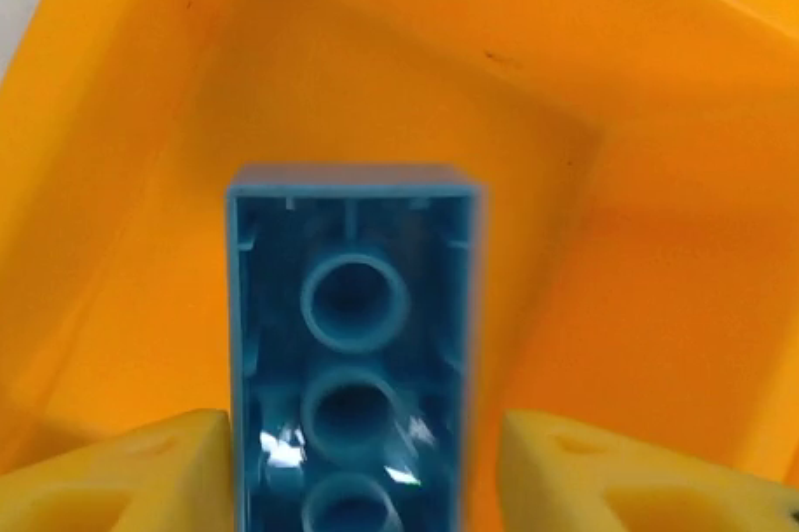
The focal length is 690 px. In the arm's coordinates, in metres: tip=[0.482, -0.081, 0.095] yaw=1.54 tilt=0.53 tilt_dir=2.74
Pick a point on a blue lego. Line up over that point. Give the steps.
Blue lego: pixel (353, 379)
Where the gripper would land: (365, 446)
Gap right in the image ≈ -0.002 m
Gap up in the image ≈ 0.009 m
Image right, in the arm's axes = (cos(yaw), sin(yaw)) = (cos(1.54), sin(1.54)) = (0.031, 1.000)
Image up, in the arm's axes = (-sin(yaw), cos(yaw)) = (-1.000, 0.031)
Move = gap right × image right + gap up × image up = -0.002 × (0.031, 1.000) + 0.009 × (-1.000, 0.031) = (-0.009, -0.002) m
Goal = tip + move = (0.482, -0.081) + (-0.009, -0.002) = (0.473, -0.083) m
Distance to move = √((-0.009)² + (-0.002)²) = 0.009 m
Lined up already (within 0.02 m)? 0.009 < 0.02, so yes
